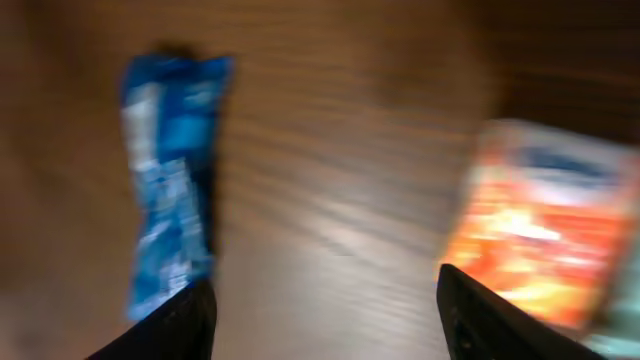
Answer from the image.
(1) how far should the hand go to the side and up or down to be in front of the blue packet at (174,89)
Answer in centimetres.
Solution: left: 7.8, then up: 4.2
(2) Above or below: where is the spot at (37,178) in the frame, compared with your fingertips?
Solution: above
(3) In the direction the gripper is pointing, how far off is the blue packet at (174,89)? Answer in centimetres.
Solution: 10.7
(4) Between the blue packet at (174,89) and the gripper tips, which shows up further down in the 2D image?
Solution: the gripper tips
